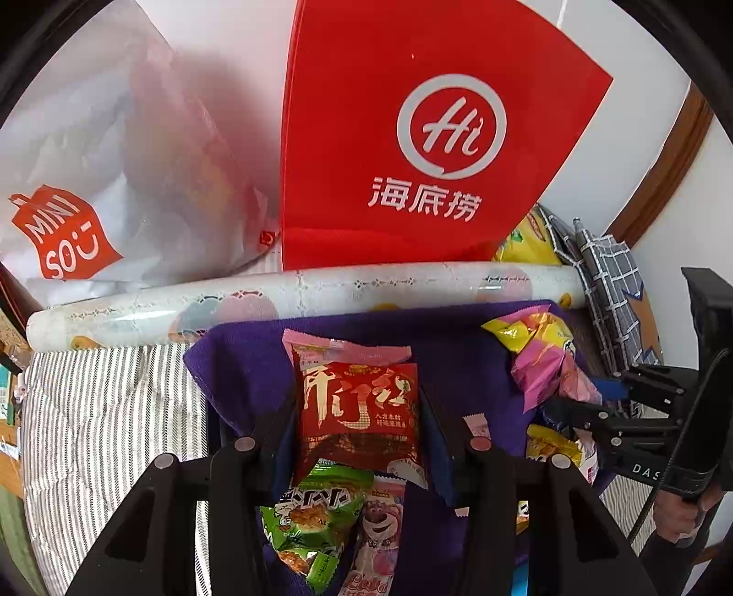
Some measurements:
The range offset of the spot at pixel (166,202) beyond the spot at pixel (291,426) is 4.6cm.
The scene depth at the spot at pixel (532,320) is 20.5cm.
Measured from the camera, the farther of the spot at pixel (475,195) and the spot at pixel (199,384) is the spot at pixel (475,195).
